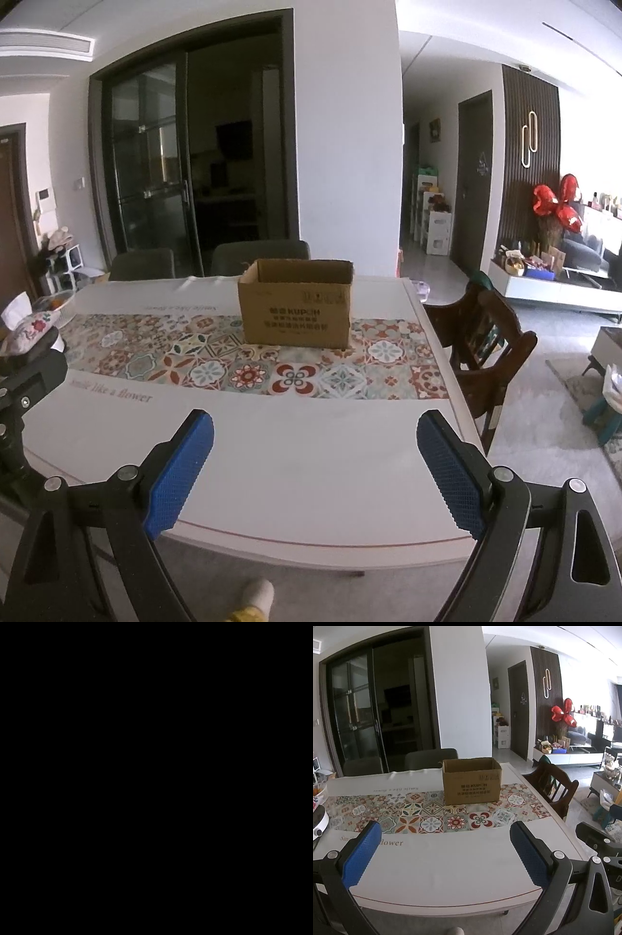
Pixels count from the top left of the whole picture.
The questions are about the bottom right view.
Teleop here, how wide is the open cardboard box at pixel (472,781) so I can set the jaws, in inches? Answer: Best guess: 9.1 in.
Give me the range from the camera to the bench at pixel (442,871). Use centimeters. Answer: Estimated at 36.7 cm.
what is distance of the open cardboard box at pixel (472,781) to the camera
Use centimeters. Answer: The depth is 59.0 cm.
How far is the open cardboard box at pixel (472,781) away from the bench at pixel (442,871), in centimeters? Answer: Best guess: 34.5 cm.
